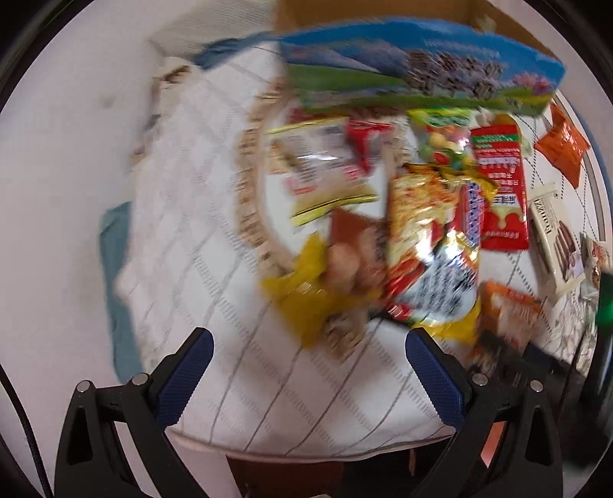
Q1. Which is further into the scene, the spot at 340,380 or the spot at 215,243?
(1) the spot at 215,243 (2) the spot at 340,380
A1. 1

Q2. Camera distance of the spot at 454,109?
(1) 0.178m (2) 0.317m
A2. 1

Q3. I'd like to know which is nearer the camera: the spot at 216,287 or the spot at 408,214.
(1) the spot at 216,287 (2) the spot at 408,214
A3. 2

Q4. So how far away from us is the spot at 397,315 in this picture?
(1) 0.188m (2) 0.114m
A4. 1

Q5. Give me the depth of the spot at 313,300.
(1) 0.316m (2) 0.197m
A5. 2

